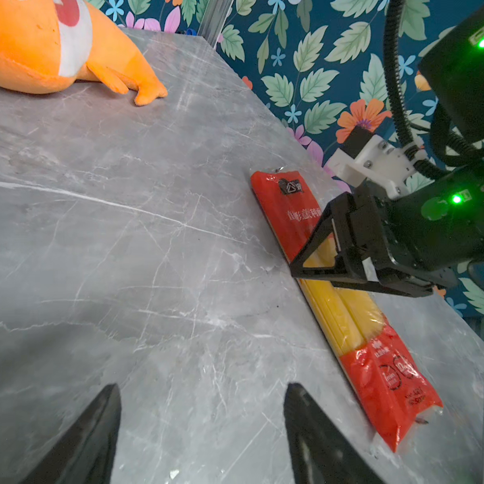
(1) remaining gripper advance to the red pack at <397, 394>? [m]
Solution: 0.101m
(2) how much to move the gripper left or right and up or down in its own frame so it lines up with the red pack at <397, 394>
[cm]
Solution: Right: 17.9cm; down: 13.8cm
